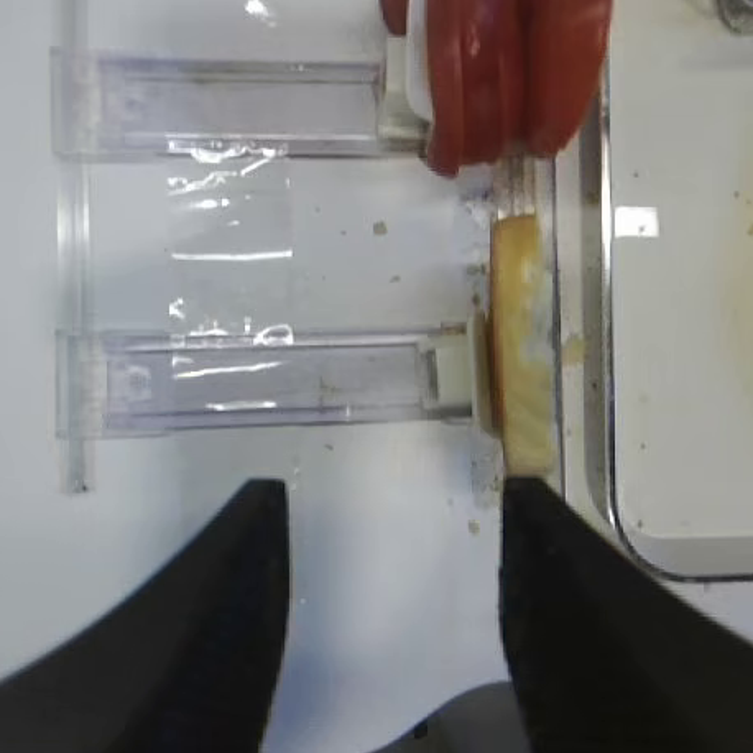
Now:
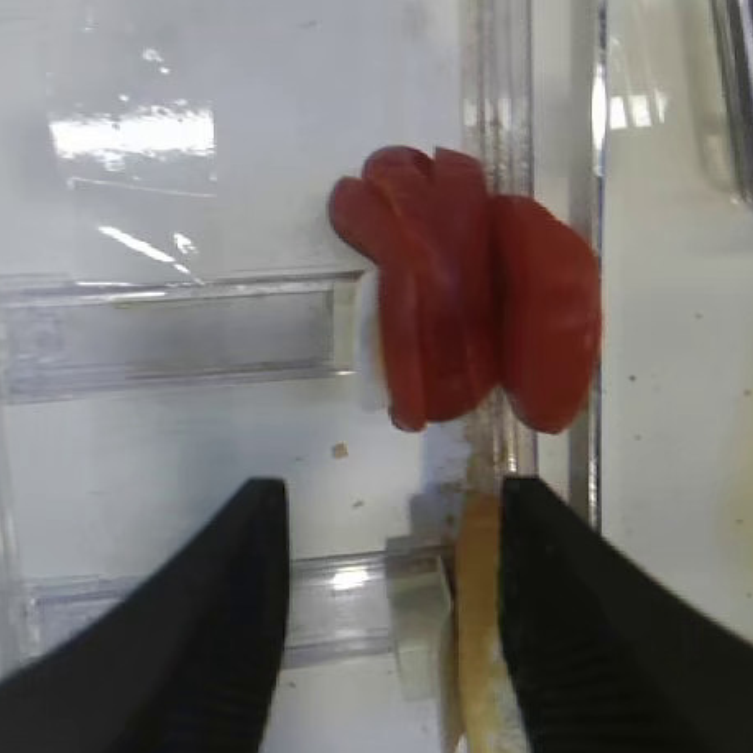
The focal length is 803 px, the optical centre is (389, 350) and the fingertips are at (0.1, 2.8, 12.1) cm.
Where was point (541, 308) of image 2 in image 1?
[560, 4]
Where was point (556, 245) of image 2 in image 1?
out of view
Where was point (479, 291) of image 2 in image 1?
[511, 9]
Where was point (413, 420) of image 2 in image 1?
[449, 157]
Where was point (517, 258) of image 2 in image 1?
out of view
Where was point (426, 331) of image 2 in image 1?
[467, 17]
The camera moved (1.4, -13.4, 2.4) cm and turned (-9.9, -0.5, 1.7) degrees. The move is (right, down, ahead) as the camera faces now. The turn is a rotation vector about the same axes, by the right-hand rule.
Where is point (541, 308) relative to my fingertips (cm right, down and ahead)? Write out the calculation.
Match in image 1: (560, 4)
Lens distortion: small
With the camera's turn undone = (560, 4) rotated by (9.9, 0.5, -1.7) degrees = (571, -182)
Disparity in y = -182 - 308 = -490 px
Pixels from centre = -182 - 350 = -532 px
Depth = (focal length * move down - pixels from centre * move ahead) / disparity = (803 * (-13.4) - (-532) * 2.4) / (-490) = (-10760.2 - (-1276.8)) / (-490) = -9483.4 / (-490) = 19.4 cm
Right of the camera = (x - centre x) * depth / focal length = (541 - 389) * 19.4 / 803 = 3.7 cm
Down from the camera = (y - centre y) * depth / focal length = (308 - 350) * 19.4 / 803 = -1.0 cm
Offset = (right, down, depth) - fingertips = (3.7, -1.0, 19.4) - (0.1, 2.8, 12.1) = (3.6, -3.8, 7.3) cm
If I closed now, would that point be between the fingertips? no
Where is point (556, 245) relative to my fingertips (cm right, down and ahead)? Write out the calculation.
Match in image 1: out of view, so can't triangulate
Estimated depth ~ 19.8 cm
Right of the camera = (x - centre x) * depth / focal length = (556 - 389) * 19.8 / 803 = 4.1 cm
Down from the camera = (y - centre y) * depth / focal length = (245 - 350) * 19.8 / 803 = -2.6 cm
Offset = (right, down, depth) - fingertips = (4.1, -2.6, 19.8) - (0.1, 2.8, 12.1) = (4.0, -5.4, 7.7) cm
If I closed now, would that point be between the fingertips? no
